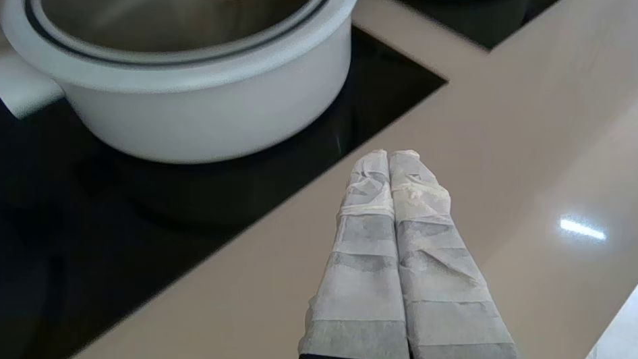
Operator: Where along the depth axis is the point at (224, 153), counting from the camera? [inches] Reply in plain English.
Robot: About 17.0 inches.
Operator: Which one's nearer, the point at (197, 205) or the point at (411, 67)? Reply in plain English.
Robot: Should be the point at (197, 205).
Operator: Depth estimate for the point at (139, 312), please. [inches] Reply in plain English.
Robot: About 14.0 inches.
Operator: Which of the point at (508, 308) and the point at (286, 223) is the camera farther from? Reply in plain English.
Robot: The point at (286, 223).
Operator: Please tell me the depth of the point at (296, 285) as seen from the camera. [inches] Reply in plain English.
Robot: I'd estimate 14.3 inches.
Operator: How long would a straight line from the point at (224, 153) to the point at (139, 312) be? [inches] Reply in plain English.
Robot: Straight line: 6.3 inches.
